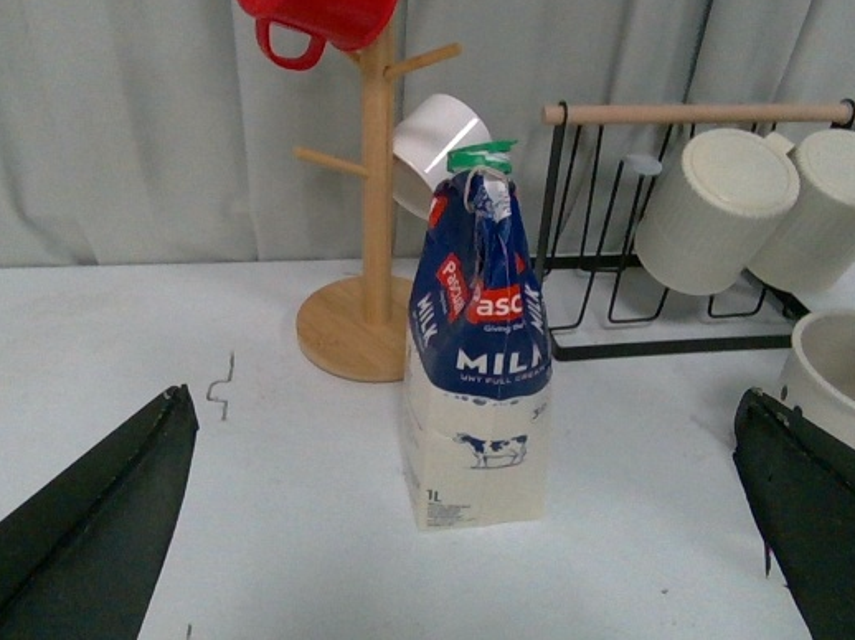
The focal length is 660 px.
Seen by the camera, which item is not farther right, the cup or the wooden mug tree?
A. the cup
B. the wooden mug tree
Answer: B
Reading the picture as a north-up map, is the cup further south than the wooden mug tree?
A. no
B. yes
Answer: A
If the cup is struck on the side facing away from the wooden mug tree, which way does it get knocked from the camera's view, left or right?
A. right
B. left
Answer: B
